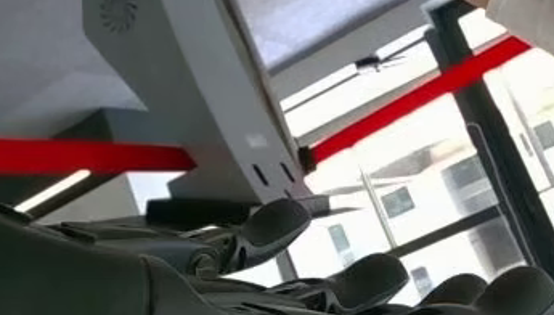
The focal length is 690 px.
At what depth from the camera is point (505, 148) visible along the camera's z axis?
11.600 feet

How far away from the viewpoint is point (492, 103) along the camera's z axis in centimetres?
359.6

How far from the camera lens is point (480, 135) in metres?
3.59

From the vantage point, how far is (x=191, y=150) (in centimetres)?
131.9
